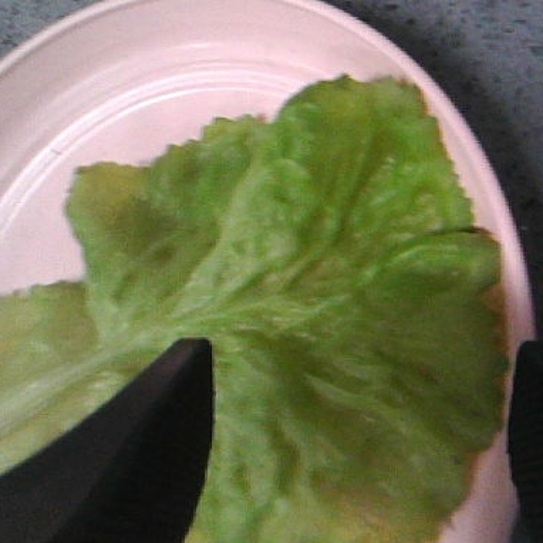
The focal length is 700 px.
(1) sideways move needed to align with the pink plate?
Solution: Close to 69 mm left.
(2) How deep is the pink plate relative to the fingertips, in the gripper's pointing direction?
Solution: Approximately 104 mm.
